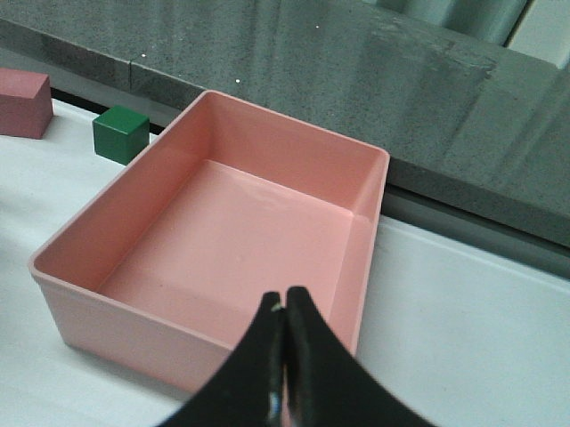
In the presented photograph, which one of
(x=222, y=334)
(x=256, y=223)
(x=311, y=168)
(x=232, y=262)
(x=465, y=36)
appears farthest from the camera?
(x=465, y=36)

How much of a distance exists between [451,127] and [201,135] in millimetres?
354

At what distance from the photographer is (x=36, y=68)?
0.606m

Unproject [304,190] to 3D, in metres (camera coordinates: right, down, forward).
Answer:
(0.029, -0.017, 0.585)

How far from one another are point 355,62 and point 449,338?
46.6 centimetres

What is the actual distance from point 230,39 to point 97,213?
41.8cm

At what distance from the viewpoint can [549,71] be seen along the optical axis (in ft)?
3.090

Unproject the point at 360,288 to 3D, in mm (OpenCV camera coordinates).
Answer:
(66, 72, 370)

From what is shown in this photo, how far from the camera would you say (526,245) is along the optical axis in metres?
0.568

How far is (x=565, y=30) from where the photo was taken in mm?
942

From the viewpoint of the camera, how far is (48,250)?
12.71 inches

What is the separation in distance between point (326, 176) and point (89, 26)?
1.260ft

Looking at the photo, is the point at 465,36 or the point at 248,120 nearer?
the point at 248,120

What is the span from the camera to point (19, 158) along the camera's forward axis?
1.730ft

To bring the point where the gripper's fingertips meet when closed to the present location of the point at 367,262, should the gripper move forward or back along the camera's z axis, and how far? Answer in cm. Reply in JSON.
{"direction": "forward", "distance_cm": 27.1}

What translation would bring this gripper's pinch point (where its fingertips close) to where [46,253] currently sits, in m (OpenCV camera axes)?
(-0.174, 0.004, 0.205)

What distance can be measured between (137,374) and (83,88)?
0.418 metres

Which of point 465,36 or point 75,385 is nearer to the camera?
point 75,385

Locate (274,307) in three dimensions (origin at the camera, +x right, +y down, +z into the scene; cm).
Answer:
(-0.2, 2.4, 10.1)

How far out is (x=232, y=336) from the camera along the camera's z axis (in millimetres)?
408

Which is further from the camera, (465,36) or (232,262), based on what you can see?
(465,36)

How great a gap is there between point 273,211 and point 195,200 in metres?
0.097

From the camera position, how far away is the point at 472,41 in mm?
970

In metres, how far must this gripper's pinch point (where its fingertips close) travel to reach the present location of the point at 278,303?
0.016

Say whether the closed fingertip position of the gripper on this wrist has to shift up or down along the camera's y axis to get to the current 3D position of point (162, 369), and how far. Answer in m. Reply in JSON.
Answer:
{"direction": "down", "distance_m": 0.099}

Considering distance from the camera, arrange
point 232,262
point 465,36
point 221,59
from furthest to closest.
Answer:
point 465,36 > point 221,59 > point 232,262

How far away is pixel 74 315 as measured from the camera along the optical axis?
1.080 feet
